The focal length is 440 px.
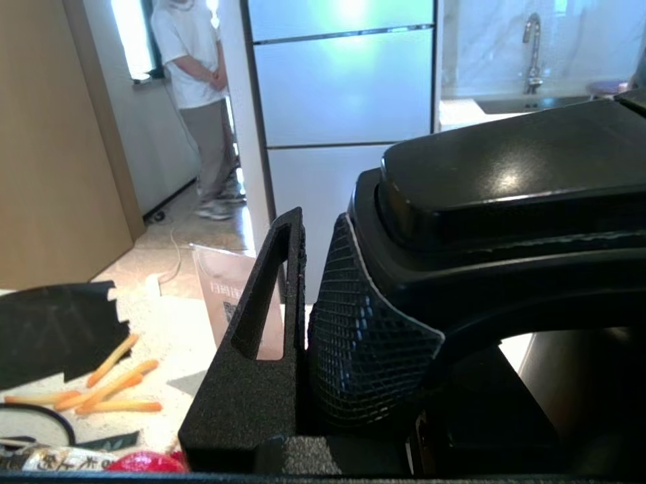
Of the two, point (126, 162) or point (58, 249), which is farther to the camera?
point (126, 162)

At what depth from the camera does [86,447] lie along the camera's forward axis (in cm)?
40.8

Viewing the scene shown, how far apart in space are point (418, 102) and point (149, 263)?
75.00 inches

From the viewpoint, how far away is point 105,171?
8.600 feet

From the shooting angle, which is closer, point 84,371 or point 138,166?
point 84,371

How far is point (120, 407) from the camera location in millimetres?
451

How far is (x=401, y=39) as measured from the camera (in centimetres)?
141.3

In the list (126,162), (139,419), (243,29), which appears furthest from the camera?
(126,162)

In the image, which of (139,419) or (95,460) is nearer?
(95,460)

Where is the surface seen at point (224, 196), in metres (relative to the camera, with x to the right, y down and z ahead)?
(-0.786, -0.360, 3.456)

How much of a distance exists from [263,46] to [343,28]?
28.2 centimetres

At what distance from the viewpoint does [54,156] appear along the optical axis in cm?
224.5

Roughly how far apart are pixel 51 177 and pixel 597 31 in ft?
8.702

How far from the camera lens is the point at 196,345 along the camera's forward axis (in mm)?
542

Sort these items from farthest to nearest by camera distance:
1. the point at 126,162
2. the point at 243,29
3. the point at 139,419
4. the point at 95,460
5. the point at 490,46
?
the point at 126,162 > the point at 490,46 > the point at 243,29 > the point at 139,419 > the point at 95,460

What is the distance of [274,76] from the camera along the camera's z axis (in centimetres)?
153.8

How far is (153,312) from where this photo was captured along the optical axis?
24.14 inches

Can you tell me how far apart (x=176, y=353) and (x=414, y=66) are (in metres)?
1.264

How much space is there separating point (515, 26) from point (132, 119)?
2.479m

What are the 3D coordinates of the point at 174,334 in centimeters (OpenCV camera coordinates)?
(-19.6, 12.3, 56.8)

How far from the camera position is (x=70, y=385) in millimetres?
488

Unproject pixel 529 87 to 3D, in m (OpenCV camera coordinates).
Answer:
(0.932, -0.699, 1.994)

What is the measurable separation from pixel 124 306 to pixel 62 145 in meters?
2.091
